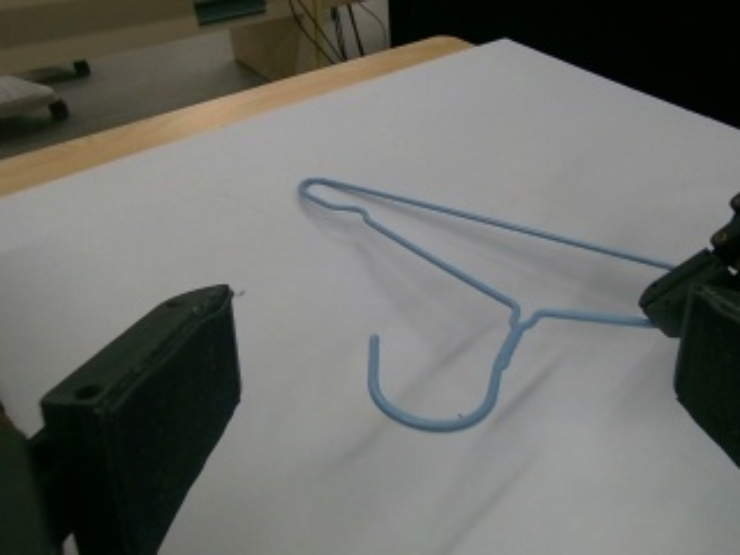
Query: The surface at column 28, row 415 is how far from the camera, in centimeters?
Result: 24.8
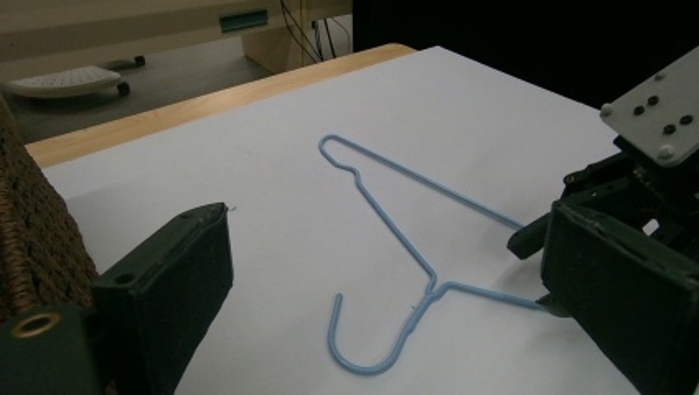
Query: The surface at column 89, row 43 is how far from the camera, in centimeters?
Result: 113.3
